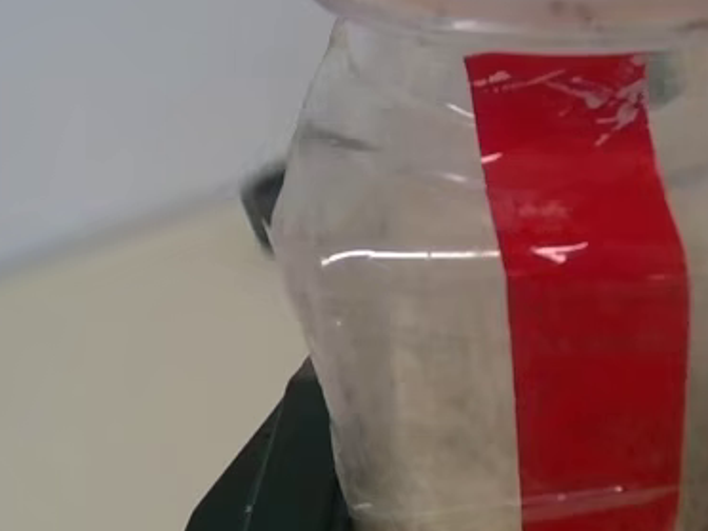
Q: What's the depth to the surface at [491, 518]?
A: Around 6.0 centimeters.
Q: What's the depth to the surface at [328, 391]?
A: Around 6.4 centimeters.
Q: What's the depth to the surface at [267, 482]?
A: Around 6.5 centimeters.
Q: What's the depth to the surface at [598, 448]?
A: Around 5.6 centimeters.
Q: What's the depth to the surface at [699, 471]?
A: Around 5.7 centimeters.
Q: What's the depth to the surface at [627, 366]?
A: Around 5.4 centimeters.
